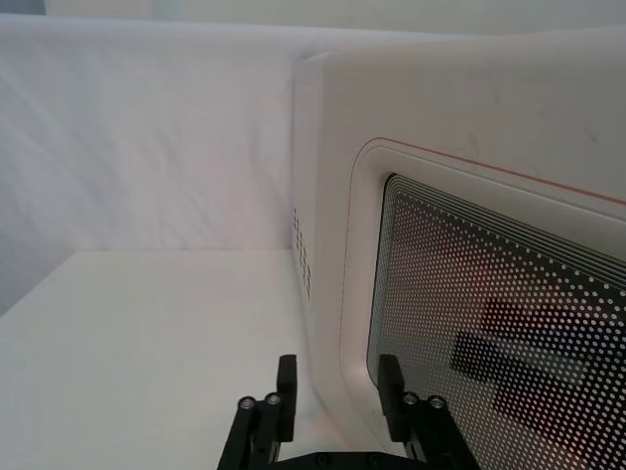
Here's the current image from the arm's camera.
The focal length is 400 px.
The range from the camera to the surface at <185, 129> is 50 centimeters.
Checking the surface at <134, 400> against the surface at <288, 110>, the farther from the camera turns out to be the surface at <288, 110>.
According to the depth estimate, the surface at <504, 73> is 12 centimeters from the camera.
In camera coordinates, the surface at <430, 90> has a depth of 15 centimeters.
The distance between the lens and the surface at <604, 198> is 9 centimeters.
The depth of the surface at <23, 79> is 46 centimeters.
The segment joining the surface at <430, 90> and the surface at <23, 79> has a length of 51 centimeters.
